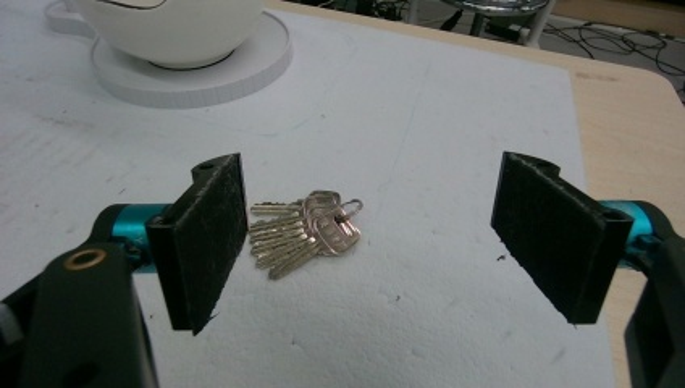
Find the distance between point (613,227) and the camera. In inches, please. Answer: 2.8 in
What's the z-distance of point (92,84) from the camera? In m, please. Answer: 0.281 m
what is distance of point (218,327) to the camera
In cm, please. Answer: 15.7 cm
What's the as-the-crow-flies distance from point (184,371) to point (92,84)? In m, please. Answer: 0.251 m
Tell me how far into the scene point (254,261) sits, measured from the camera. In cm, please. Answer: 18.0 cm
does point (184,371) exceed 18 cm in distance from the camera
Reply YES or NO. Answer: NO
